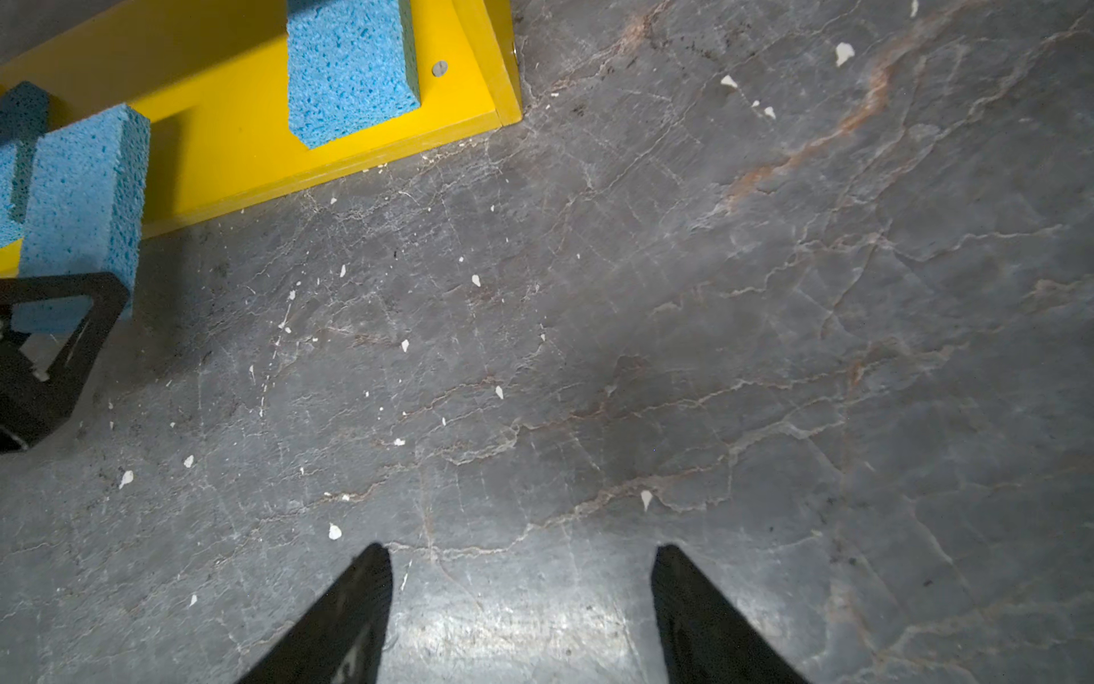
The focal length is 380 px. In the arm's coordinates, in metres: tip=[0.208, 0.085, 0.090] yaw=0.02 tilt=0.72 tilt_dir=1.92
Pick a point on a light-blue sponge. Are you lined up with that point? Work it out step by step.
Light-blue sponge: at (351, 39)
Spot straight below the gripper: (567, 502)
Error right in the picture ~ -0.110 m
Error up in the picture ~ 0.231 m
Picture right, in the arm's axes = (cos(yaw), sin(yaw)) = (cos(0.02), sin(0.02)) = (1.000, 0.020)
Picture up, in the arm's axes = (-sin(yaw), cos(yaw)) = (-0.020, 1.000)
Move = error right * picture right + error up * picture up = -0.110 * (1.000, 0.020) + 0.231 * (-0.020, 1.000) = (-0.115, 0.229) m
Target = tip + move = (0.208, 0.085) + (-0.115, 0.229) = (0.093, 0.314) m
Distance to move = sqrt((-0.115)**2 + 0.229**2) = 0.256 m
Lined up (within 0.02 m)? 0.256 >= 0.02, so no
